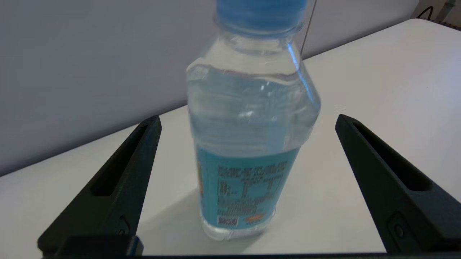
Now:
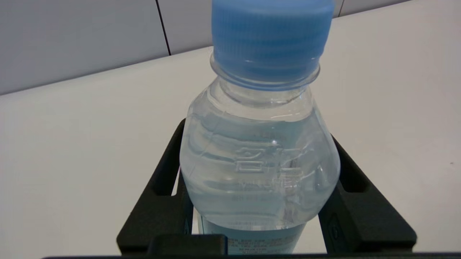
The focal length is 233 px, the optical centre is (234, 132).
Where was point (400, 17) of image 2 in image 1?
[375, 54]
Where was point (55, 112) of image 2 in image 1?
out of view
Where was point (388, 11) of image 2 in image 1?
[357, 46]
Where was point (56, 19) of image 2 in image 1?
out of view
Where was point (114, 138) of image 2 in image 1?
out of view
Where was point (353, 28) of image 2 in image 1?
[326, 75]
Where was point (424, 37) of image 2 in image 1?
[418, 85]
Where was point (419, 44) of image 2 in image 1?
[418, 97]
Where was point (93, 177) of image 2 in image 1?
out of view
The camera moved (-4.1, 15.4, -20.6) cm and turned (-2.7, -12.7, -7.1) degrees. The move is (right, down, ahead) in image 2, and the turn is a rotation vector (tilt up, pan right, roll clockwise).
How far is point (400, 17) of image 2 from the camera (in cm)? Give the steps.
In image 1: (375, 54)
Lens distortion: small
Without the rotation = (375, 54) rotated by (2.7, 12.7, 7.1) degrees = (474, 51)
Shift in x = 474 - 400 = 74 px
Pixels from centre = 474 - 234 = 240 px
Depth = (focal length · move right - pixels from centre · move ahead) / shift = (233 · (-4.1) - 240 · (-20.6)) / 74 = (-955.3 - (-4944)) / 74 = 3988.7 / 74 = 53.9 cm
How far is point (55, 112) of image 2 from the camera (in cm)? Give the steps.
In image 1: out of view, so can't triangulate
Estimated depth ≈ 35.8 cm
